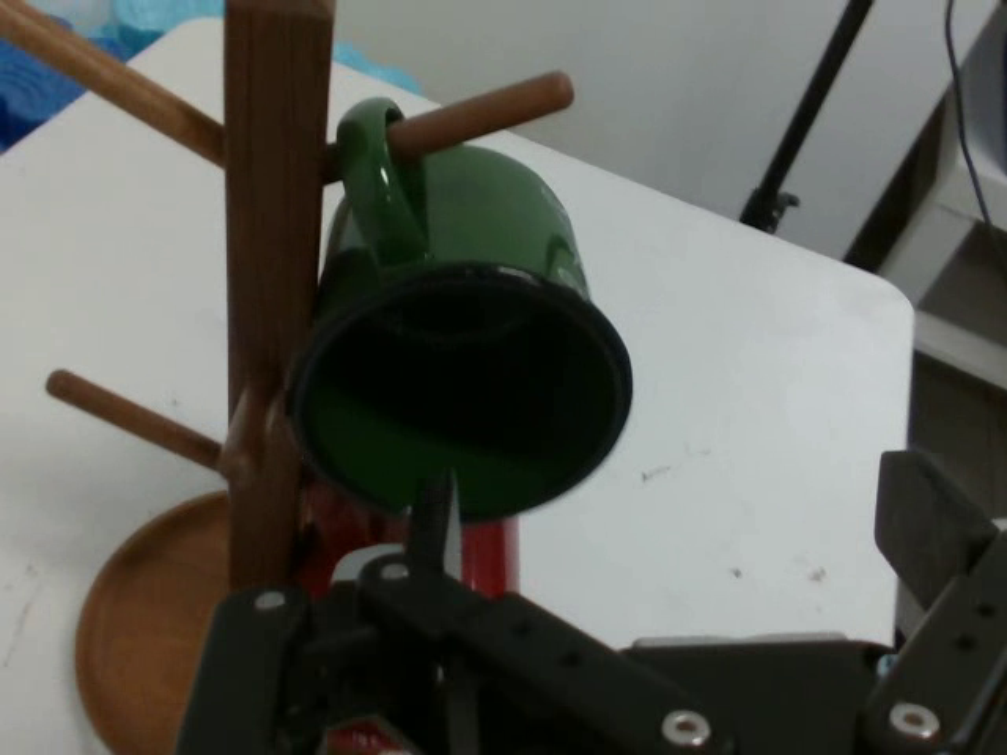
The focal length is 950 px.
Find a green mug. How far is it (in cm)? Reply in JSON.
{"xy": [463, 354], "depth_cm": 31.7}
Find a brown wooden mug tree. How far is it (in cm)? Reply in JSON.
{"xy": [154, 593], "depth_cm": 41.4}
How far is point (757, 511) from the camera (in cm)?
53.4
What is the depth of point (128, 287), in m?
0.544
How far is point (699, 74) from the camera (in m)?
1.042
